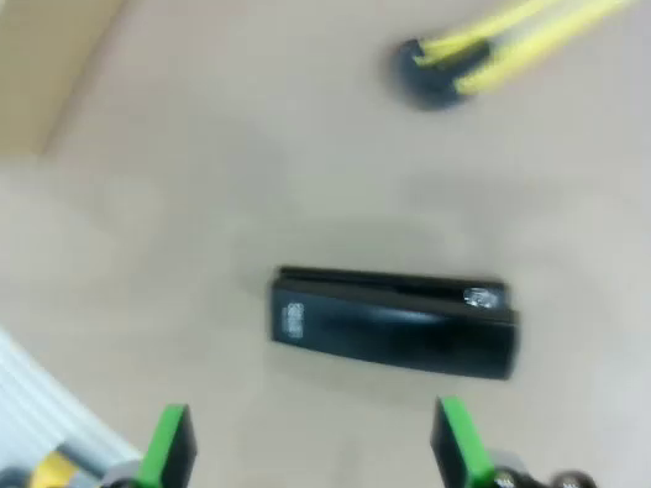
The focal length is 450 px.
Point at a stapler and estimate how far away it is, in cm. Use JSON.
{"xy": [393, 324], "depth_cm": 18.8}
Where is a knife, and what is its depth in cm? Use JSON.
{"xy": [503, 41], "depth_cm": 18.2}
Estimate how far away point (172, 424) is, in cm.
13.5
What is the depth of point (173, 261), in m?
0.244
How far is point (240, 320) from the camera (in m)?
0.247
